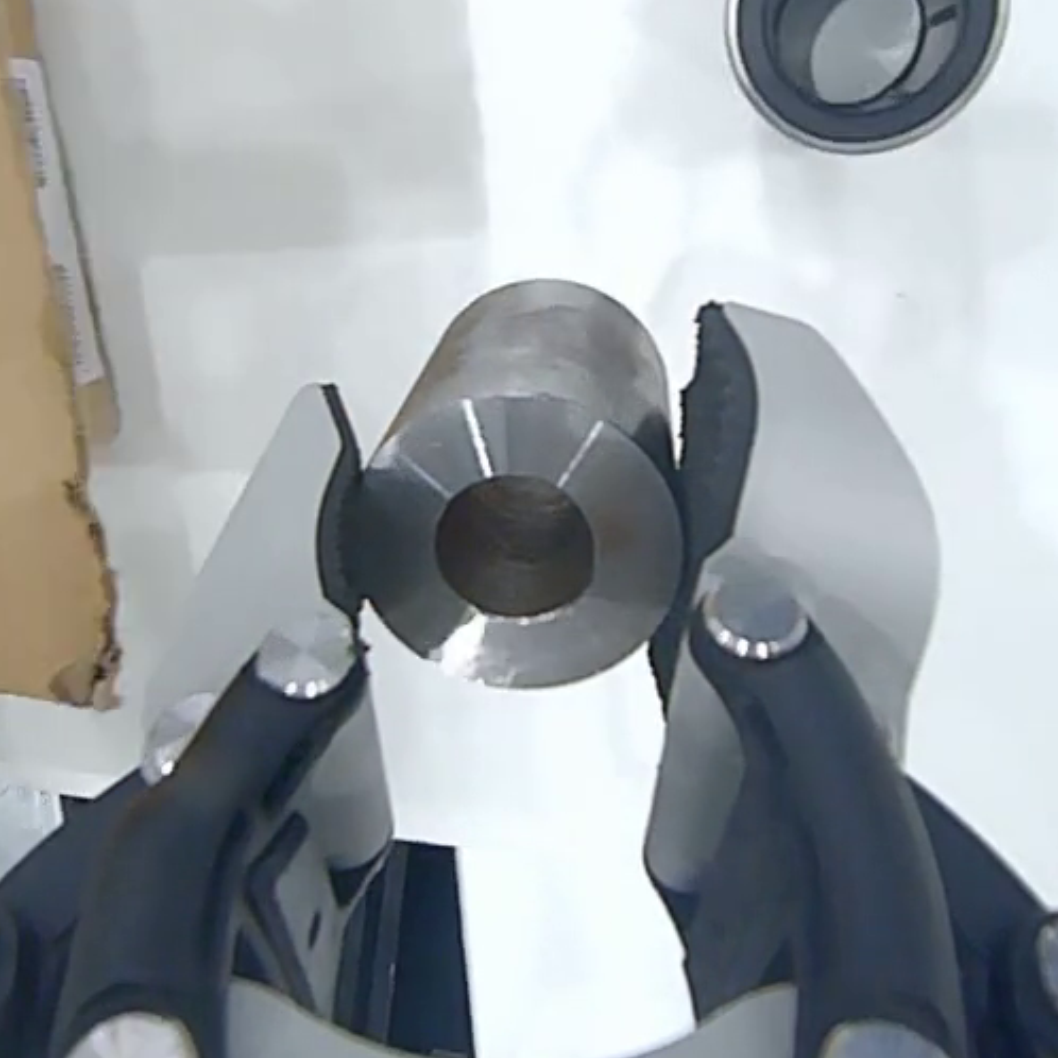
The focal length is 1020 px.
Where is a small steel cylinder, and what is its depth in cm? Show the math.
Position in the image: (515, 496)
Edge pixels: (364, 483), (674, 483)
Apparent size = 674 - 364 = 310 px
Actual size ≈ 3.3 cm
Depth = focal length * actual size / apparent size = 1020 * 3.3 / 310 = 10.9 cm
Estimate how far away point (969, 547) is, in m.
0.28
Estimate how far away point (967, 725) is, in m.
0.29
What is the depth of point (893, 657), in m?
0.09
